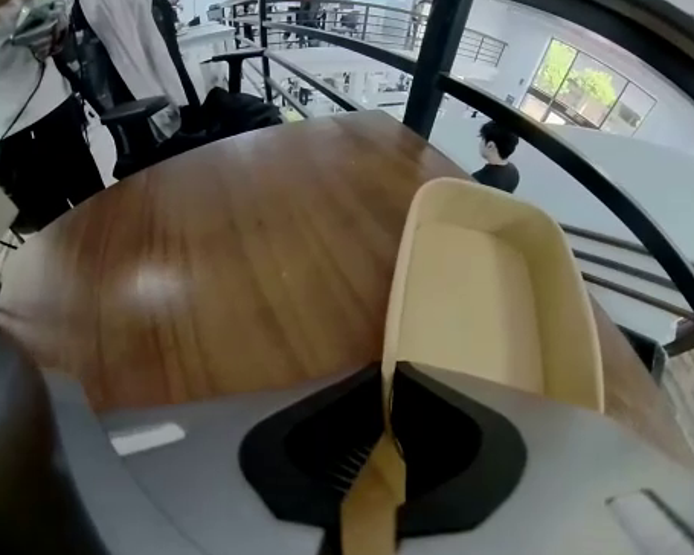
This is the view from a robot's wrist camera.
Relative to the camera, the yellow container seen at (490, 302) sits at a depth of 13.8 cm.
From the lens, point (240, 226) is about 17.9 cm away.
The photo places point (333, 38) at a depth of 48.0 cm.
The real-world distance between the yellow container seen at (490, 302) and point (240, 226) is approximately 19.5 cm.
